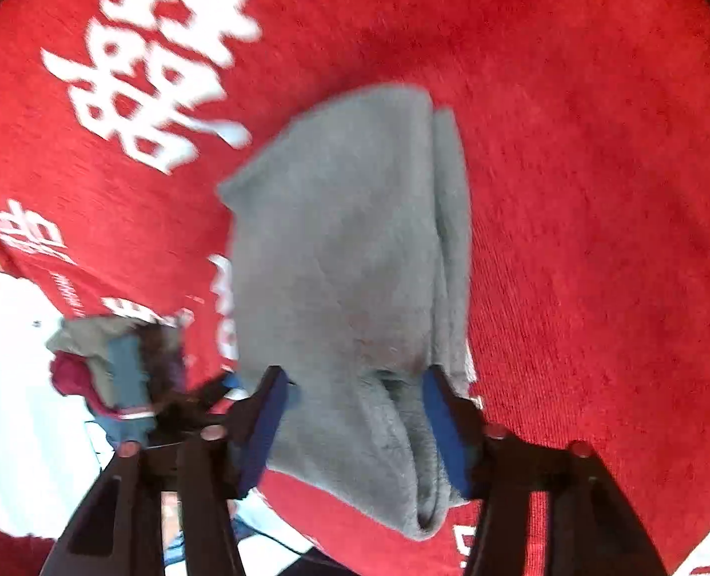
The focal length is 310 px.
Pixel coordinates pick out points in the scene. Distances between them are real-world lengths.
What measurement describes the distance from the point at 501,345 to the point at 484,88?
14.9 centimetres

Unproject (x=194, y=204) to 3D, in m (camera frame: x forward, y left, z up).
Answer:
(0.285, 0.169, 0.089)

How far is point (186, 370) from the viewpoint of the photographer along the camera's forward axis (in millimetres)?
901

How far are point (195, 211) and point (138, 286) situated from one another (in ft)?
1.217

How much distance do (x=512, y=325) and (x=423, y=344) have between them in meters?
0.047

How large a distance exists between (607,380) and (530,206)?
9.4 cm

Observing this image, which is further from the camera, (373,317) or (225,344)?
(225,344)

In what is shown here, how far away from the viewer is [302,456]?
202 millimetres

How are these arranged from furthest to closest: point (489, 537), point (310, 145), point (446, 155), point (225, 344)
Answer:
1. point (225, 344)
2. point (310, 145)
3. point (446, 155)
4. point (489, 537)

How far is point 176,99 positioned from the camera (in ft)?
0.502

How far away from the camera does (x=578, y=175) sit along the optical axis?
0.373 ft

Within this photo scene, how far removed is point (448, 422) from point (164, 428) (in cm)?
19.7

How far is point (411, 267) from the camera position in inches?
5.84

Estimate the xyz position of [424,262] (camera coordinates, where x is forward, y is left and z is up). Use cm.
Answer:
(14.5, -3.3, 1.2)

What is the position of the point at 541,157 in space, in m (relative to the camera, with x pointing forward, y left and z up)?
(0.127, -0.096, 0.068)

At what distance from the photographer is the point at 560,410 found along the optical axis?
116 mm

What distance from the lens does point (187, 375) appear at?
897mm

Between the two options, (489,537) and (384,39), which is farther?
(384,39)

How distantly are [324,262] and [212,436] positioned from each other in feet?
0.432

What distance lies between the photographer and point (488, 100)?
14.4cm

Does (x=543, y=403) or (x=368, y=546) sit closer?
(x=543, y=403)

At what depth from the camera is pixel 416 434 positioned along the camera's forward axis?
140 mm

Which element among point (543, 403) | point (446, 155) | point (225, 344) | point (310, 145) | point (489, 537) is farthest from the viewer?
point (225, 344)
